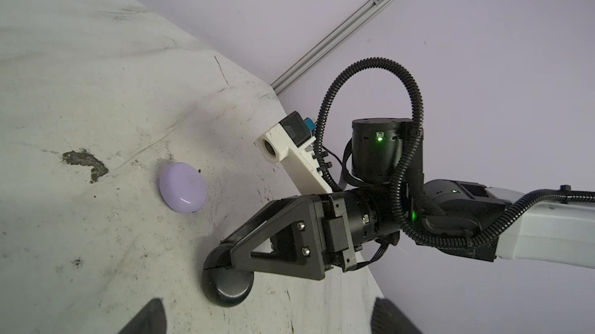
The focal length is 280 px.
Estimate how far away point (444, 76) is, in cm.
66.9
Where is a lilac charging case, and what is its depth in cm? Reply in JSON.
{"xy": [181, 181], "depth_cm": 26.3}
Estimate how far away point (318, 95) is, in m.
0.811
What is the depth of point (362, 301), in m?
0.523
